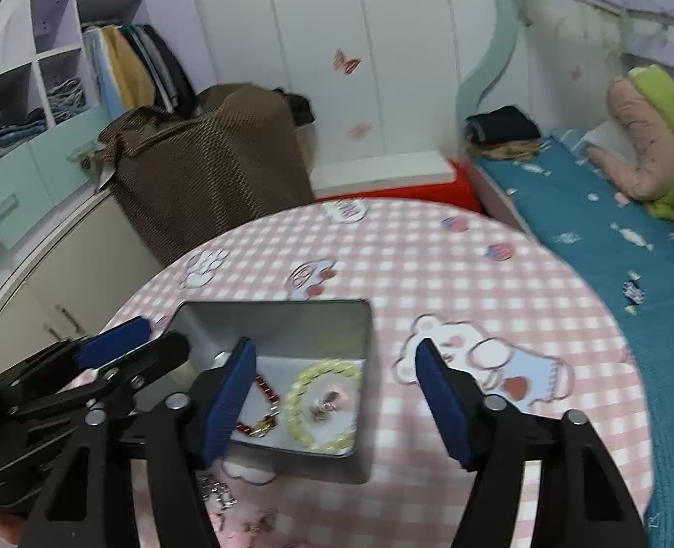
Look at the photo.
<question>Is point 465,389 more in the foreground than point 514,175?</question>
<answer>Yes</answer>
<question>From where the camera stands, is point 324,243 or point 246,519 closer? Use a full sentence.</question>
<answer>Between point 324,243 and point 246,519, the one that comes first in depth is point 246,519.</answer>
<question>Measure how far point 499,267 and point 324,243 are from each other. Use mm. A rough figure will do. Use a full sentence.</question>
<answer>The straight-line distance between point 499,267 and point 324,243 is 195 millimeters.</answer>
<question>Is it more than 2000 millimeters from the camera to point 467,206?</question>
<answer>No</answer>
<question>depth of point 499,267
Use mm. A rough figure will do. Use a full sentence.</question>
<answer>The distance from the camera to point 499,267 is 261 millimeters.</answer>
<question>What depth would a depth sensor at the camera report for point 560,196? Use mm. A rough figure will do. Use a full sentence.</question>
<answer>Point 560,196 lies at roughly 803 millimeters from the camera.</answer>
